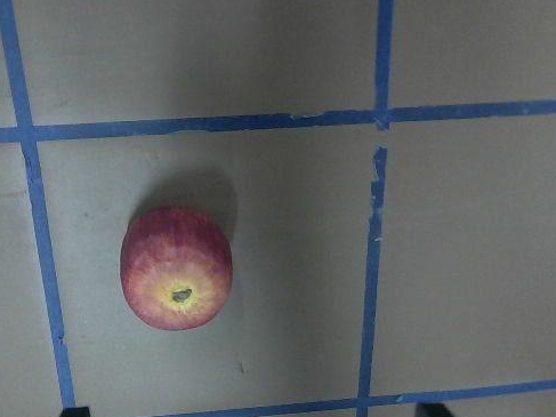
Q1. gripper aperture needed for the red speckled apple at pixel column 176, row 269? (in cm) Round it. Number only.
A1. 7

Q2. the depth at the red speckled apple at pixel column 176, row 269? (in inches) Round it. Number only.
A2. 13

